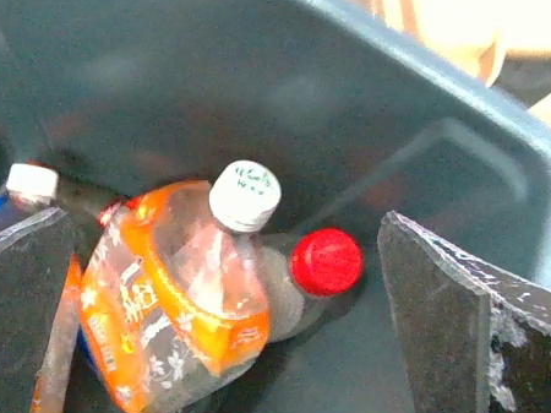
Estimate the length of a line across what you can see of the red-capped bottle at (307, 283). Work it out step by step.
Real span ~ 5.0 cm
Edges: (265, 289), (359, 277)
Span in pixels = sqrt((359 - 265)**2 + (289 - 277)**2) = 95 px
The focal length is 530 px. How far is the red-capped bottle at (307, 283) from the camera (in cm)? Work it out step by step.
Distance from the camera = focal length * real span / span in pixels = 530 * 5.0 / 95 = 27.9 cm
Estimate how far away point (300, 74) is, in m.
0.201
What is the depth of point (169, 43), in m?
0.222
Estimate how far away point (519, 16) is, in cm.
36.7
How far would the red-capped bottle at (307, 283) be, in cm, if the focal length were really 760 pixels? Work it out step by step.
Distance from the camera = focal length * real span / span in pixels = 760 * 5.0 / 95 = 40.0 cm
